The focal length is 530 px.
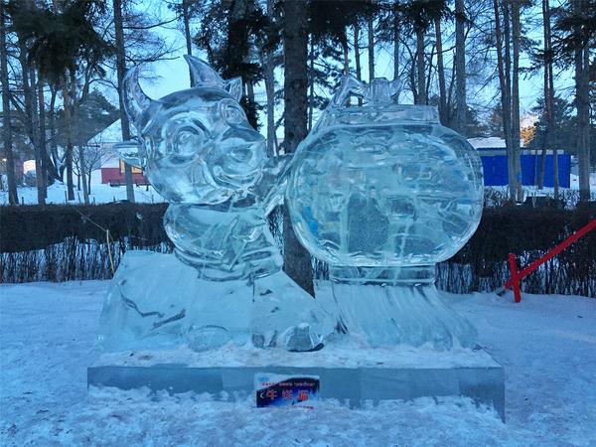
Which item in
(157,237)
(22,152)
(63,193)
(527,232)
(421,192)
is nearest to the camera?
(421,192)

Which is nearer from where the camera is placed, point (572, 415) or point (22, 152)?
point (572, 415)

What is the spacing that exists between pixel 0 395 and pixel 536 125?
40.7 m

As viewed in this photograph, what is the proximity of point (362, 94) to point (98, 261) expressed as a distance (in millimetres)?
5624

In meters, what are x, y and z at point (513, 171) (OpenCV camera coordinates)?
(6.63, -1.61, 16.23)

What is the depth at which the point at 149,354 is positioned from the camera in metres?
3.05

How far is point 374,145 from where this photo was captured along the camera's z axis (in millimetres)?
2857

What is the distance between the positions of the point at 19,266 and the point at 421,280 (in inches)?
259

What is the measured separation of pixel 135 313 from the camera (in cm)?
319

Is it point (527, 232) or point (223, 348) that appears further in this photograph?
point (527, 232)

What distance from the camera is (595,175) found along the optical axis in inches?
1731

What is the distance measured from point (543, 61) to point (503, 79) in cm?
696

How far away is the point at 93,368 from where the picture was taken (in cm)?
290

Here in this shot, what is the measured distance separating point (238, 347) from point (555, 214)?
458cm

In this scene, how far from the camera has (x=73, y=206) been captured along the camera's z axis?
327 inches

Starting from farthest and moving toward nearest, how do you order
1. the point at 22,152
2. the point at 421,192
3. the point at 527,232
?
the point at 22,152 → the point at 527,232 → the point at 421,192

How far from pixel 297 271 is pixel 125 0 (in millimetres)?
7098

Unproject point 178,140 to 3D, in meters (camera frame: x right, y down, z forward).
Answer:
(-0.67, -0.46, 2.93)

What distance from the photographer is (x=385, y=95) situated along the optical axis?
3121 millimetres

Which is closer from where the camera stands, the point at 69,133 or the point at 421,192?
the point at 421,192

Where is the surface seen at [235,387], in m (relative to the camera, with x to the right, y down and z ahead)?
(-0.34, 0.90, 2.87)

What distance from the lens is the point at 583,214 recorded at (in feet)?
19.5

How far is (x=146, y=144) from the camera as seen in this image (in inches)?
120
